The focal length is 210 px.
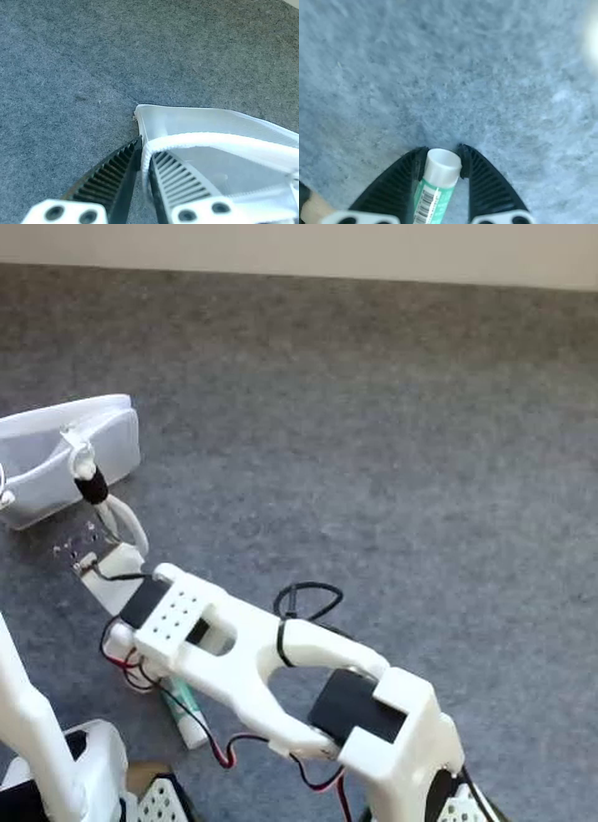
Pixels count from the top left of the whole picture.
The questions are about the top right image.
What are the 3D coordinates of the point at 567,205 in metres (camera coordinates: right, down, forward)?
(0.067, 0.055, 0.125)

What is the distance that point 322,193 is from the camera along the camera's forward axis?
5.16 inches

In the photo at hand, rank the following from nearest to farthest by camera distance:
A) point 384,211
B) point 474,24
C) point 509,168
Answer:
point 384,211
point 474,24
point 509,168

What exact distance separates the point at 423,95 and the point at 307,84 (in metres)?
0.06

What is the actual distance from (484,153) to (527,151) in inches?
0.93

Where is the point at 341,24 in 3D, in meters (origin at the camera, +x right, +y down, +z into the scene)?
(-0.054, -0.042, 0.102)

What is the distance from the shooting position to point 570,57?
0.332 ft

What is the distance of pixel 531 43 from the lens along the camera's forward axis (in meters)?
0.10

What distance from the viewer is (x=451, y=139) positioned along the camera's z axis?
4.59 inches

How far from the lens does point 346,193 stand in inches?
5.12

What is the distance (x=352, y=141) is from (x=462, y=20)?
0.290 feet

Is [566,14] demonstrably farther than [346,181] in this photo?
No

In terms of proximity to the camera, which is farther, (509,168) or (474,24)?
(509,168)

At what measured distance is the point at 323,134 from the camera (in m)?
0.12

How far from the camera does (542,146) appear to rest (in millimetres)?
115

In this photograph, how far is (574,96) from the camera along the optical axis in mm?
106

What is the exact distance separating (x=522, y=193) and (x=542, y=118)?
47 millimetres
